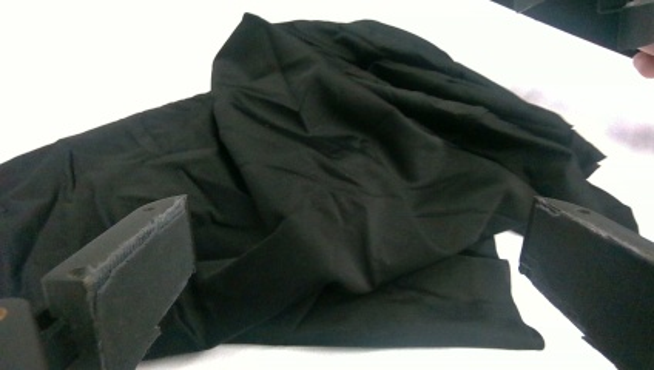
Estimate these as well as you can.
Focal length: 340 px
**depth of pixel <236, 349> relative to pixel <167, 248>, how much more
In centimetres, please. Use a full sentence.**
The depth of pixel <236, 349> minus the depth of pixel <167, 248> comes out to 5.0 centimeters.

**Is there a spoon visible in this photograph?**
No, there is not.

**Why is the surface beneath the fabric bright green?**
It is not green; it is white.

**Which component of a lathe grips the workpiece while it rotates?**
The chuck.

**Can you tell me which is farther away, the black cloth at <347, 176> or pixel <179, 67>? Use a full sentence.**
In this photo, of the black cloth at <347, 176> and pixel <179, 67>, the more distant one is pixel <179, 67>.

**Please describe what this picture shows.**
A crumpled black cloth lies on a white surface, with the dark jaws of a gripper in the foreground and part of a person's finger near the upper right edge.

